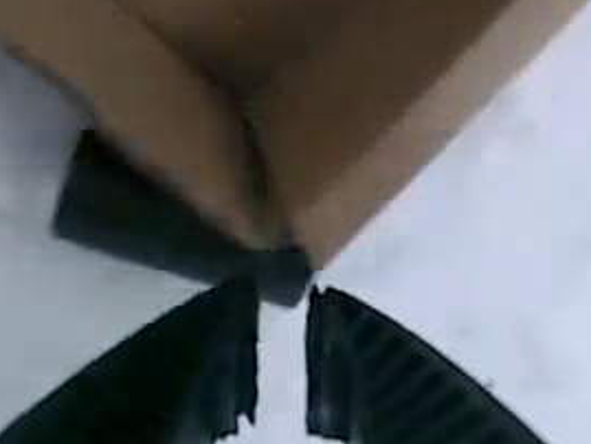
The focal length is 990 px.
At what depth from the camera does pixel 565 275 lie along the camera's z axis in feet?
0.499

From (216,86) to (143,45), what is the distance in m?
0.013

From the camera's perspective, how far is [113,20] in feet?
0.426

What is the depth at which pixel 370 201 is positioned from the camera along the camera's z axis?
0.109 meters

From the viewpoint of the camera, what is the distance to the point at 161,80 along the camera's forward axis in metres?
0.126

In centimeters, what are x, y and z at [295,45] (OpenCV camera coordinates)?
(0.0, -2.5, 14.0)

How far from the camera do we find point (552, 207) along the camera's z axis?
149mm

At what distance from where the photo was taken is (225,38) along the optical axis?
0.458ft

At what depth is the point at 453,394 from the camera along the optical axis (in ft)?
0.371

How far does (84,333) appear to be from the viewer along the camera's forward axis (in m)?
0.154

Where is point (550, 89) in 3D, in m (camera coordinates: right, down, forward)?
(0.037, -0.020, 0.144)

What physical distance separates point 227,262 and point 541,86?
5.3 cm

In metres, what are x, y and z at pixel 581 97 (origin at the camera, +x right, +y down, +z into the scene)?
(0.042, -0.018, 0.145)

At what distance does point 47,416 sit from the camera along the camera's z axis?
0.357 ft

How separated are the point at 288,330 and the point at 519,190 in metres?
0.042

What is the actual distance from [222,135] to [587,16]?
0.186ft

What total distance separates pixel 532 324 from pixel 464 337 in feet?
0.036
